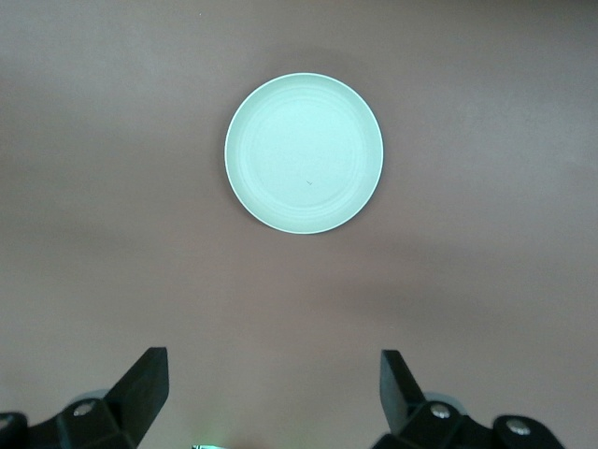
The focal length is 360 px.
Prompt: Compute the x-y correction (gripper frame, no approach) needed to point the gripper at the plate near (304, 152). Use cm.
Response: 1.8 centimeters right and 12.4 centimeters up

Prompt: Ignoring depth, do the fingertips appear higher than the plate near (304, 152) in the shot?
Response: no

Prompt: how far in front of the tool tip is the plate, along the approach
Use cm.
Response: 37.8 centimeters

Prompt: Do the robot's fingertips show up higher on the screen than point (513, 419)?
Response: yes

